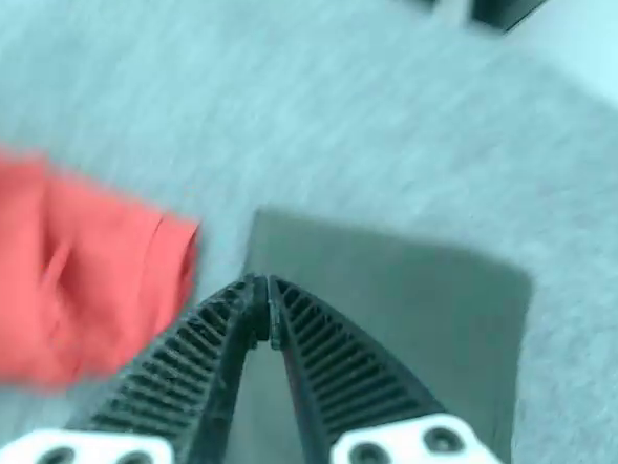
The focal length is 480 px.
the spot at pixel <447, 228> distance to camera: 33 centimeters
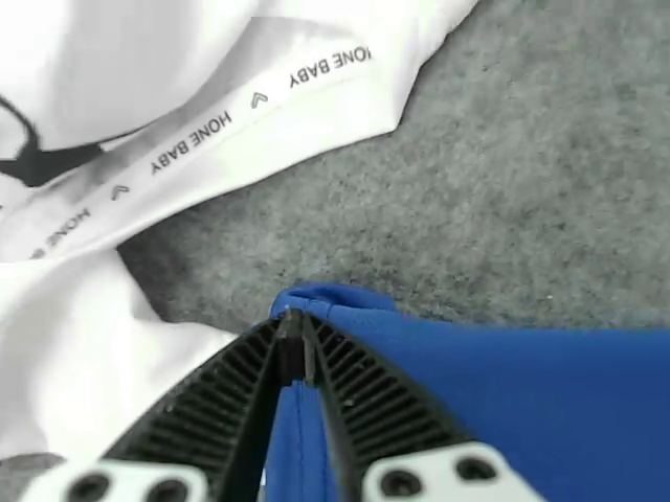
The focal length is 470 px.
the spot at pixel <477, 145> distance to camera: 14 centimeters
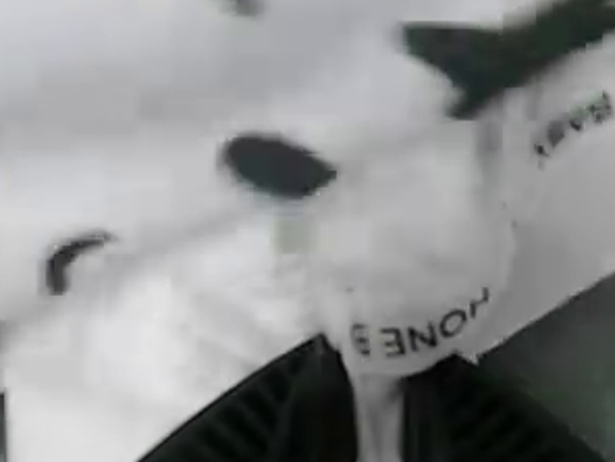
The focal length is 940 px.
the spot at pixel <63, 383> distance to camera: 14 centimeters
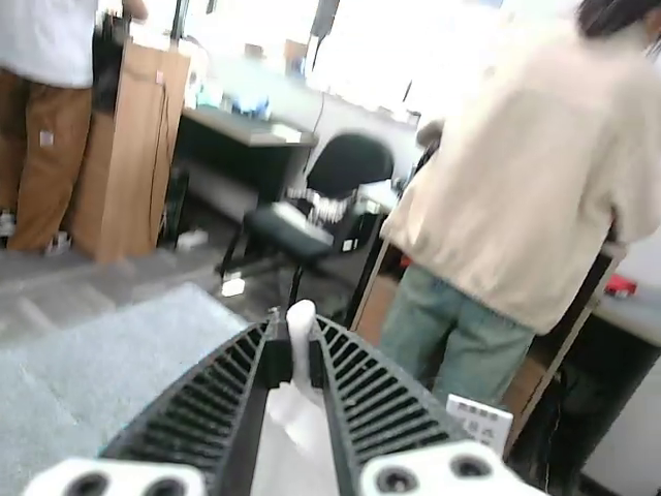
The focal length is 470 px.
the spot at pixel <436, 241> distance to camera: 104 centimeters
